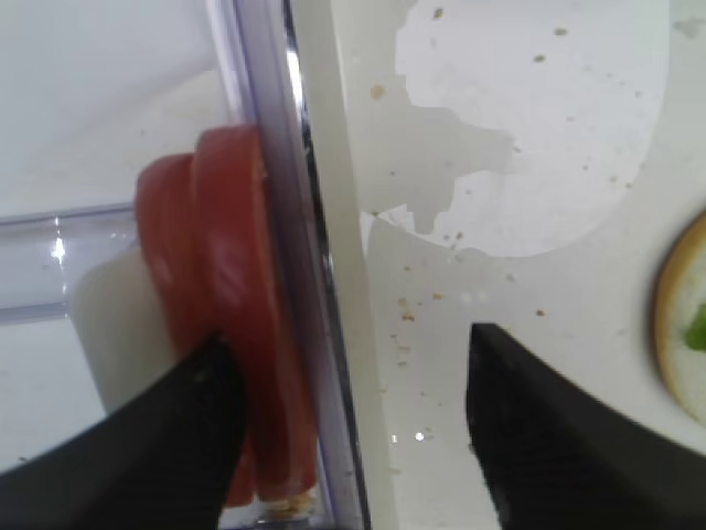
The z-distance from the camera to point (388, 145) is 15.5 cm.
The depth at point (546, 306) is 17.5 cm.
Point (51, 445) sits 19.9 cm from the camera.
